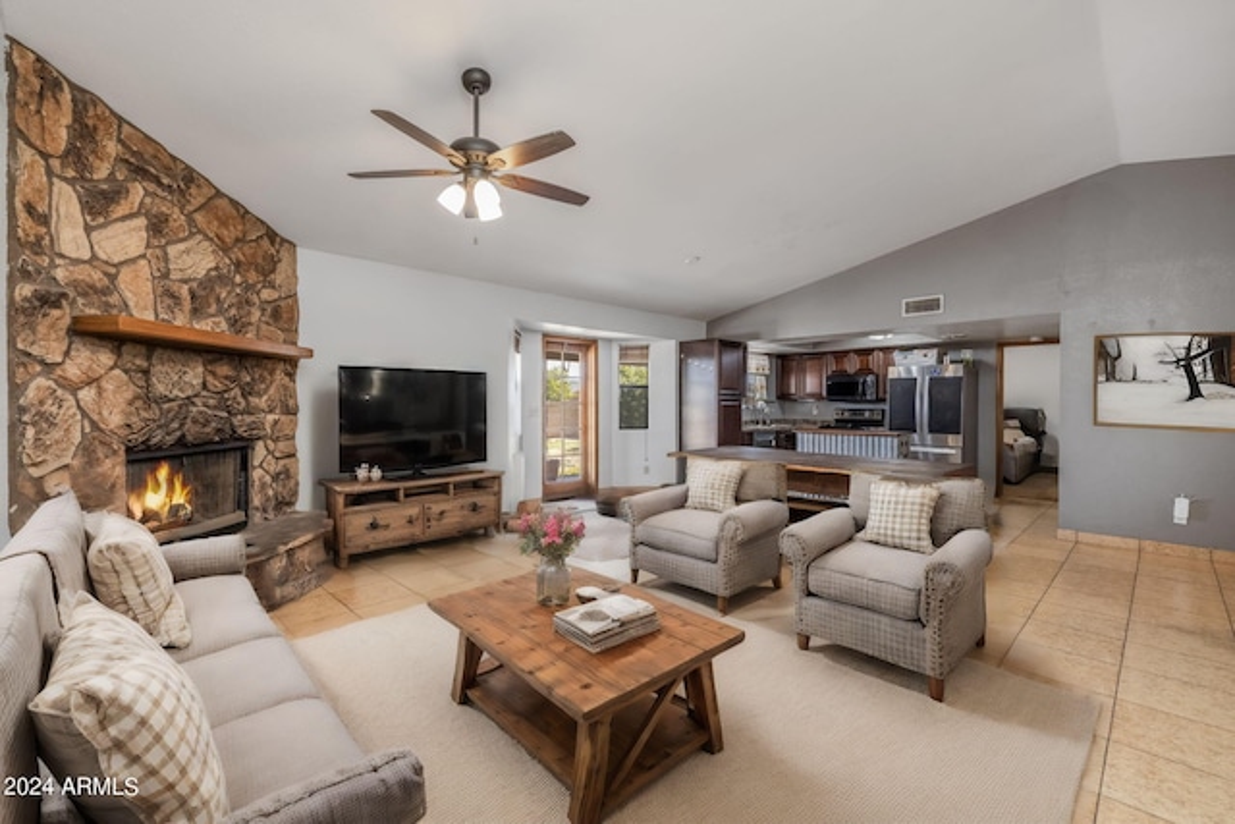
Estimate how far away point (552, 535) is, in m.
2.291
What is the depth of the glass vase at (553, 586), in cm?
233.6
